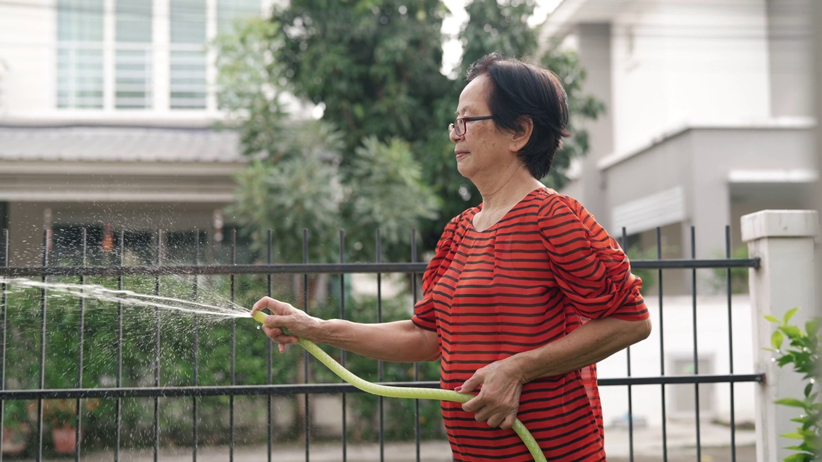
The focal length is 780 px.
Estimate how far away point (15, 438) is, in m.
8.414
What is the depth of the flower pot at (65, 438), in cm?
835.9
